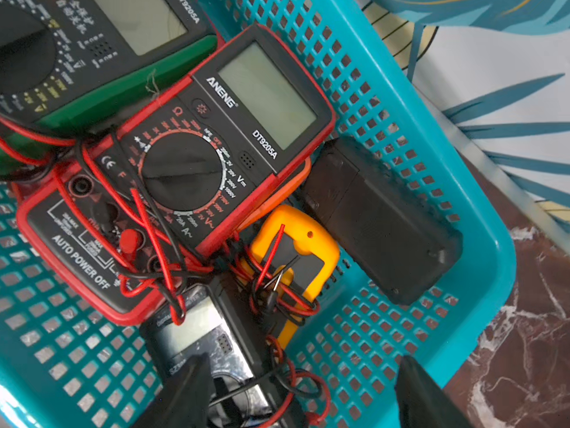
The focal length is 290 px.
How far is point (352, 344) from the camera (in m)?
0.23
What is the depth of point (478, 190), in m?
0.20
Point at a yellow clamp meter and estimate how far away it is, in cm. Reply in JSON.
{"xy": [295, 252], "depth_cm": 22.6}
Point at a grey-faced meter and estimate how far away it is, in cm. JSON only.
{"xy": [200, 329], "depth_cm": 18.7}
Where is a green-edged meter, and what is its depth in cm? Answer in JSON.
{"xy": [69, 34], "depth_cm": 15.5}
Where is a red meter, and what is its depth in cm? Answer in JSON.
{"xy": [195, 162], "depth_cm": 17.4}
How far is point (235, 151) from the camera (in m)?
0.18
